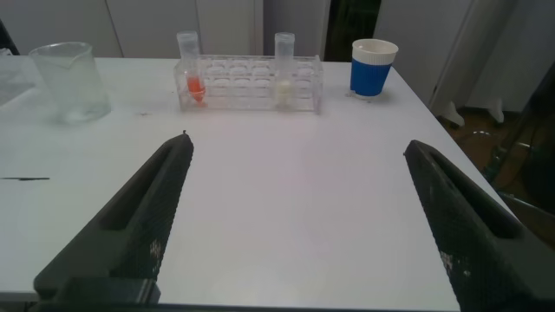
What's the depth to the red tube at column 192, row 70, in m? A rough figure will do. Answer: around 0.46 meters
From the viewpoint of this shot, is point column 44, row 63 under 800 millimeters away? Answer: yes
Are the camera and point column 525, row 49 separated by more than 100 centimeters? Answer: yes
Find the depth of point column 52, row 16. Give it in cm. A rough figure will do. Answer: around 121 centimeters
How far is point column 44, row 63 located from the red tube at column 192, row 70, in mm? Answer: around 200 millimeters
